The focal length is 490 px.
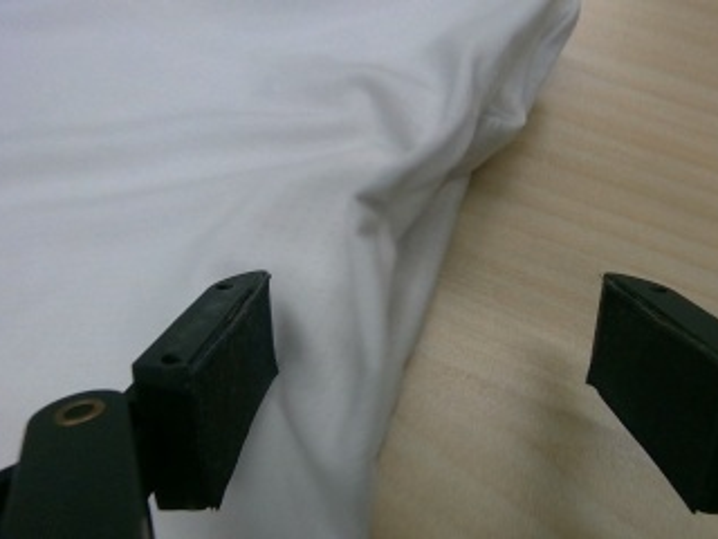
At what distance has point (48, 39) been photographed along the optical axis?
0.611 ft

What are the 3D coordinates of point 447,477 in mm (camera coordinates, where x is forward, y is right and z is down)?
(111, 20, 48)

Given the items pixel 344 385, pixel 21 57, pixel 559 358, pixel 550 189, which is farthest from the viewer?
pixel 21 57

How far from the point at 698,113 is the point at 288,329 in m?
0.145

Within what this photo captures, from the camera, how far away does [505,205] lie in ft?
0.456

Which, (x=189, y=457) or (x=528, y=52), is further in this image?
(x=528, y=52)

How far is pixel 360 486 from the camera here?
88 mm

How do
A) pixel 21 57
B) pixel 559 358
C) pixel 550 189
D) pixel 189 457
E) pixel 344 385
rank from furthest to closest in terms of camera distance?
pixel 21 57, pixel 550 189, pixel 559 358, pixel 344 385, pixel 189 457

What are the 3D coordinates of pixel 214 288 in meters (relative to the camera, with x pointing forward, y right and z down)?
(0.088, -0.025, 0.003)

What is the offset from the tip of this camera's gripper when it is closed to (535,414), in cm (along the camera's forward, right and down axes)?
(0.3, 2.7, 2.8)

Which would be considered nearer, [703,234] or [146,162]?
[703,234]

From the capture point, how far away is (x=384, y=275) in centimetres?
9.9

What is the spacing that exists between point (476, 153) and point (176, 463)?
3.57 inches

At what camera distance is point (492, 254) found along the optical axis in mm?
133

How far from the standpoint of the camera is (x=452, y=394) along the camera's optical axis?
11.8cm

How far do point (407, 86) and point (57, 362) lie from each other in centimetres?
11.4

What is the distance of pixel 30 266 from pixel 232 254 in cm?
7.3

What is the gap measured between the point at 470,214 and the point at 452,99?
4.4 cm

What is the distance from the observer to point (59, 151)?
0.534 ft

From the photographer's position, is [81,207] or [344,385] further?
[81,207]

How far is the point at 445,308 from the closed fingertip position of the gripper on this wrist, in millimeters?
18

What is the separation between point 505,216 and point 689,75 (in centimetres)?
8.6

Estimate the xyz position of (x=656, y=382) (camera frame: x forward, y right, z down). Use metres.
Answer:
(0.074, 0.047, 0.018)

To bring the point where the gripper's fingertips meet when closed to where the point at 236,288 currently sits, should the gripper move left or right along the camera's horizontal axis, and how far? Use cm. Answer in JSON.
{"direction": "left", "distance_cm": 3.7}

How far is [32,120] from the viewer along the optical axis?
16.9cm

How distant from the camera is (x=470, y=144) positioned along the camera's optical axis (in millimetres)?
108

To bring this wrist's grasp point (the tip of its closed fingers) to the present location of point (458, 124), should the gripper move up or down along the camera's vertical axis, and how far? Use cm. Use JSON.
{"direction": "up", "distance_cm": 3.6}
